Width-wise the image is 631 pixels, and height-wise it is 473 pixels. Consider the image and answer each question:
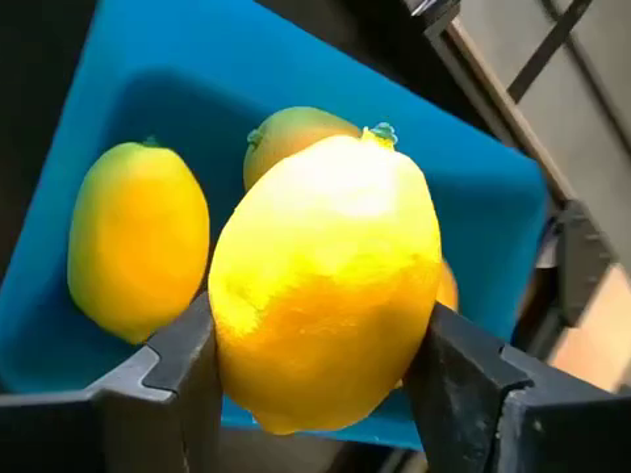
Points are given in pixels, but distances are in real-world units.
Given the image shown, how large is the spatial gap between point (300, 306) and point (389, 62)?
0.187m

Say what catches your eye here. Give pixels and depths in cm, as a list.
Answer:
- lemon [326,281]: 7.8 cm
- blue basket [59,250]: 12.5 cm

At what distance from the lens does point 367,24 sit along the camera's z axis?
0.725 ft

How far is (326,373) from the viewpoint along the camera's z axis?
82 mm

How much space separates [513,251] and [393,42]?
121 millimetres

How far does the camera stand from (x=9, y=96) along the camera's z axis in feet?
0.501

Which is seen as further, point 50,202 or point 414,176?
point 50,202

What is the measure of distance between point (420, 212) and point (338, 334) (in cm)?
2.9

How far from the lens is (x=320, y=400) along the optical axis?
8.3 centimetres

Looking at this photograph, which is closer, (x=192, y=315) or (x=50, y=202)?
(x=192, y=315)

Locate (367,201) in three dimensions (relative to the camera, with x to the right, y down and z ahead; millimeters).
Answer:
(10, -7, 81)

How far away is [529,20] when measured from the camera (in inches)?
59.57

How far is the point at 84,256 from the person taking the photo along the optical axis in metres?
0.119

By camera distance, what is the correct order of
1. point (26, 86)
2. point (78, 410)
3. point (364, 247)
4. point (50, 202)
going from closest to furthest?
point (78, 410) → point (364, 247) → point (50, 202) → point (26, 86)

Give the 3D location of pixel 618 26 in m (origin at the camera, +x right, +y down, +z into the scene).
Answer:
(1.176, -0.818, 1.753)

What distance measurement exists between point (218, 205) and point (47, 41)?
0.092 meters

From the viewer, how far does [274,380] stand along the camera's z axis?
8.2 cm

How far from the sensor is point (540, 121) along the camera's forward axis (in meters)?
1.578
